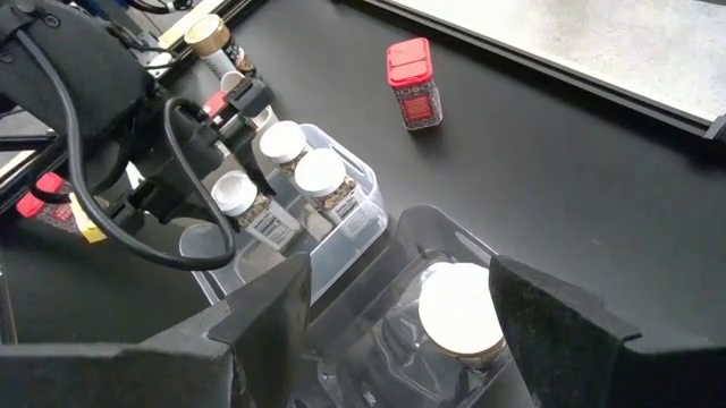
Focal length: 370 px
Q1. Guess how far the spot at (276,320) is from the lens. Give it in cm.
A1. Roughly 7.5 cm.

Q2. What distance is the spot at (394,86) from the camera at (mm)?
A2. Roughly 395 mm.

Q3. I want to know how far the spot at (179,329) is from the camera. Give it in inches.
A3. Roughly 2.4 in.

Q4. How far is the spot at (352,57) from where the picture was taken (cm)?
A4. Roughly 56.4 cm.

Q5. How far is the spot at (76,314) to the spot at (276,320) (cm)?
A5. Roughly 58.1 cm.

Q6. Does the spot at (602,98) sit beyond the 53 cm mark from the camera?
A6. No.

